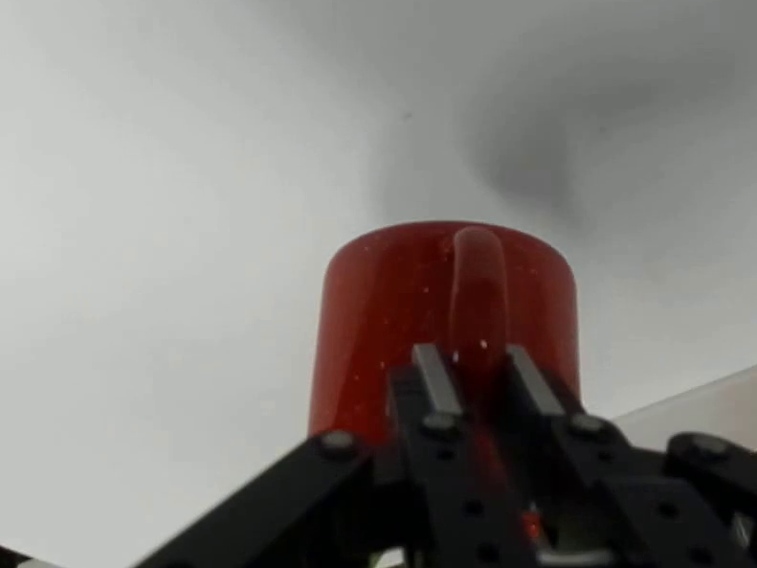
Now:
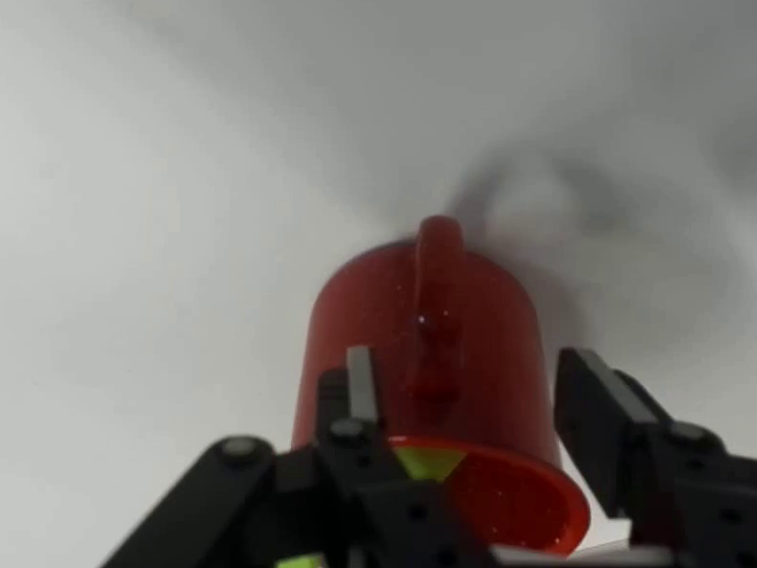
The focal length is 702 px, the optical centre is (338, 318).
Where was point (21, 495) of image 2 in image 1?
[88, 391]
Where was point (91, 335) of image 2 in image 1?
[164, 207]
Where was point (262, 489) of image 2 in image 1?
on the gripper
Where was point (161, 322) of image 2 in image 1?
[228, 189]
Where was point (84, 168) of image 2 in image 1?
[170, 30]
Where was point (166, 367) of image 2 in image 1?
[230, 238]
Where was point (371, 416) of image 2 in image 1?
on the gripper
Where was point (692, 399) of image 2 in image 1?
[703, 248]
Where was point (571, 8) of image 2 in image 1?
out of view
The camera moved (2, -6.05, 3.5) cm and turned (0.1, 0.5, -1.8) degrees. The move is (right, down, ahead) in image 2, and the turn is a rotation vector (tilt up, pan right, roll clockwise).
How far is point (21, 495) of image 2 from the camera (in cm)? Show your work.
In image 1: (88, 391)
Lens distortion: small
Without the rotation = (88, 391) rotated by (-0.1, -0.5, 1.8) degrees = (79, 384)
Shift in y = 384 - 495 = -111 px
Pixels from centre = 384 - 318 = 66 px
Depth = (focal length × move down - pixels from centre × move ahead) / shift = (702 × (-6.05) - 66 × 3.5) / (-111) = (-4247.1 - 231) / (-111) = -4478.1 / (-111) = 40.3 cm
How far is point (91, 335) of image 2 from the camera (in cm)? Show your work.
In image 1: (164, 207)
Lens distortion: small
Without the rotation = (164, 207) rotated by (-0.1, -0.5, 1.8) degrees = (161, 202)
Shift in y = 202 - 335 = -133 px
Pixels from centre = 202 - 318 = -116 px
Depth = (focal length × move down - pixels from centre × move ahead) / shift = (702 × (-6.05) - (-116) × 3.5) / (-133) = (-4247.1 - (-406)) / (-133) = -3841.1 / (-133) = 28.9 cm
